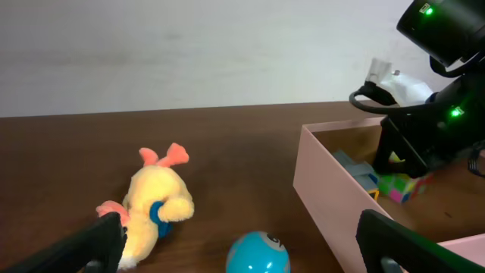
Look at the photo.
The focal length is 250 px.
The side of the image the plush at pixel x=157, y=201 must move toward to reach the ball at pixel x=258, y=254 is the right.
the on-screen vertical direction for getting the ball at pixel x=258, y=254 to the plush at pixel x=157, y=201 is up
